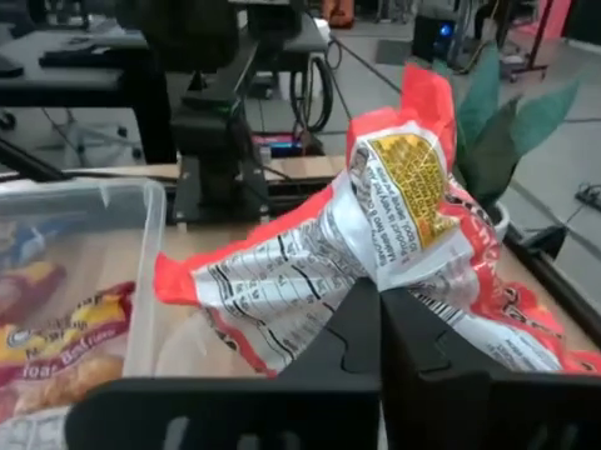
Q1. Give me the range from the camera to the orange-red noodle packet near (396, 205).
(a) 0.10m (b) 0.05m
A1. a

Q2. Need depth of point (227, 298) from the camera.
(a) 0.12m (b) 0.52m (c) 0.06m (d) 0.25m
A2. a

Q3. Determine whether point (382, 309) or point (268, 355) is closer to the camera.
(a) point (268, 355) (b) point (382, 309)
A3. b

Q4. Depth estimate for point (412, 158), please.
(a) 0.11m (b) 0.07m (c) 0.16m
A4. a

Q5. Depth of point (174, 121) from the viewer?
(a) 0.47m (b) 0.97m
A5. a

